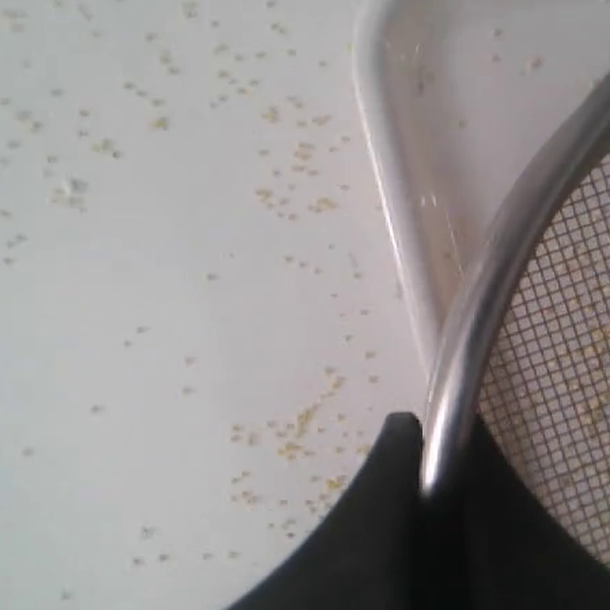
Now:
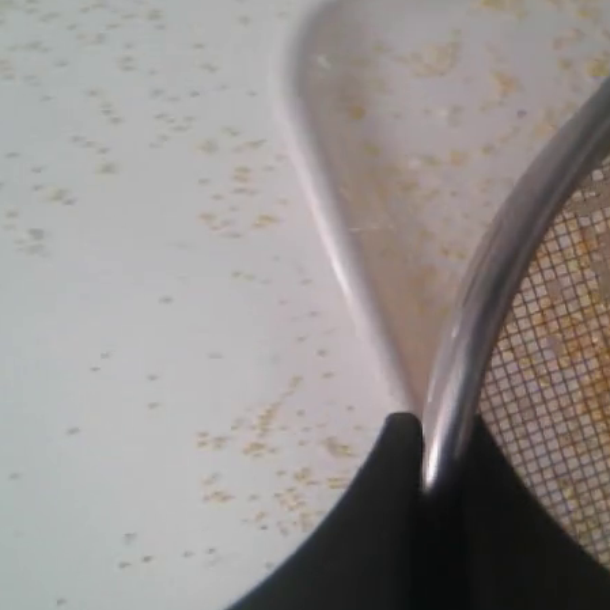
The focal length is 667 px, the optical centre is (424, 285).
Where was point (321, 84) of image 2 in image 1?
[400, 64]
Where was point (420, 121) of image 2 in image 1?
[501, 116]
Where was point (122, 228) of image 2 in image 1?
[169, 197]
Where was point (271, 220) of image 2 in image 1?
[330, 205]
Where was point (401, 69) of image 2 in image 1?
[486, 57]
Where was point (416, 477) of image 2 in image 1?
on the gripper
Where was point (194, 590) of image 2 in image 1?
[210, 594]
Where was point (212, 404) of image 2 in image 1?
[248, 397]
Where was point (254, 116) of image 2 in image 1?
[324, 90]
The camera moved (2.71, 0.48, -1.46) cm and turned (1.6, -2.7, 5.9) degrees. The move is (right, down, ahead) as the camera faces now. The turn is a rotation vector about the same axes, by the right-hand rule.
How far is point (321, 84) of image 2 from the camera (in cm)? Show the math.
In image 1: (400, 64)
Lens distortion: small
With the camera's turn undone = (400, 64) rotated by (-1.6, 2.7, -5.9) degrees = (410, 87)
Disparity in x = 410 - 321 = 89 px
Pixels from centre = 410 - 424 = -14 px
Depth = (focal length * move right - pixels from centre * move ahead) / disparity = (667 * 2.71 - (-14) * (-1.46)) / 89 = (1807.57 - 20.44) / 89 = 1787.13 / 89 = 20.1 cm
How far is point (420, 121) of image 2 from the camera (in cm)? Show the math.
In image 1: (501, 116)
Lens distortion: small
With the camera's turn undone = (501, 116) rotated by (-1.6, 2.7, -5.9) degrees = (515, 126)
Disparity in x = 515 - 420 = 95 px
Pixels from centre = 515 - 424 = 91 px
Depth = (focal length * move right - pixels from centre * move ahead) / disparity = (667 * 2.71 - 91 * (-1.46)) / 95 = (1807.57 - (-132.86)) / 95 = 1940.43 / 95 = 20.4 cm
